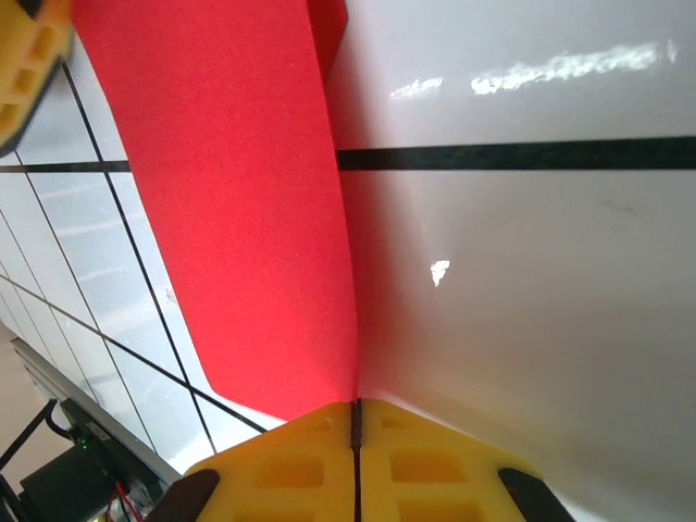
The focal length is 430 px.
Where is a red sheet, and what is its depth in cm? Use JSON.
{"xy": [211, 84], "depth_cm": 9.2}
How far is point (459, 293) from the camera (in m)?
0.078
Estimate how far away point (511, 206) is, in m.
0.065
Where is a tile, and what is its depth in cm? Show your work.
Position in the image: (83, 216)
Edge pixels: (65, 174), (148, 358)
Size in the image = sqrt((148 - 65)^2 + (358 - 174)^2) = 202 px
Actual size ≈ 9.4 cm
Depth = focal length * actual size / size in the image = 430 * 9.4 / 202 = 20.0 cm
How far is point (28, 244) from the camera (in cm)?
27.7
